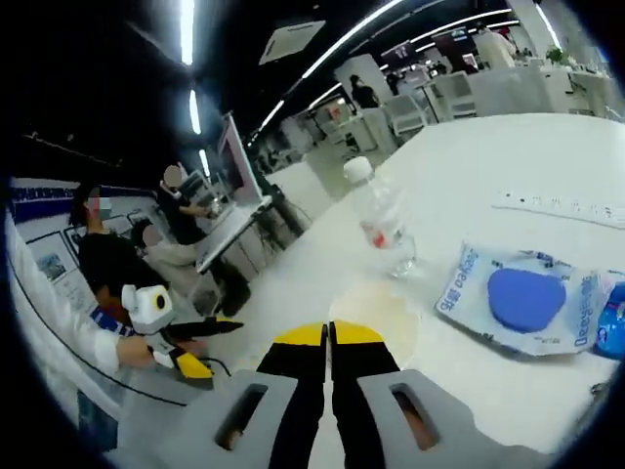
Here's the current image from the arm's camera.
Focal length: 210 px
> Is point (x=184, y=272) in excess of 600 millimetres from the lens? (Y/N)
Y
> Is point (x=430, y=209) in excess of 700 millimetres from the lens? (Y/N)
N
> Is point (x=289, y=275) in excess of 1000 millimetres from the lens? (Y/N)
N
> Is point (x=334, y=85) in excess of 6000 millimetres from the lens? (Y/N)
N
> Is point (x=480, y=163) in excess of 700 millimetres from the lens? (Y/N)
N
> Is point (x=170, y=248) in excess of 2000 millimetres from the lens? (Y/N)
N
